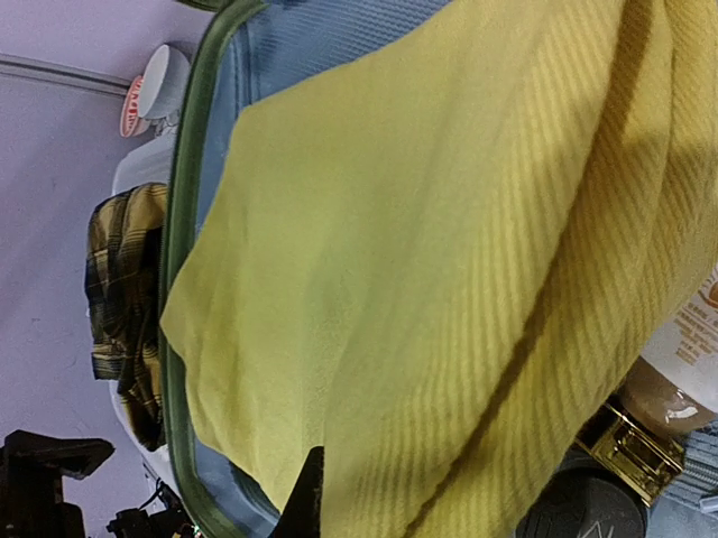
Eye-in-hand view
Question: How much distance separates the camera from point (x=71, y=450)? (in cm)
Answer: 17.7

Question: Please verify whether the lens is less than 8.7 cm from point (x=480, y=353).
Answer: Yep

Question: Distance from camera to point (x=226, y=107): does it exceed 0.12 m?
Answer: Yep

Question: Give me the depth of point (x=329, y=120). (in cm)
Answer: 17.6

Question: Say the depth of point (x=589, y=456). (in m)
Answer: 0.093

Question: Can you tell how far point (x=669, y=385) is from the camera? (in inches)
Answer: 3.1

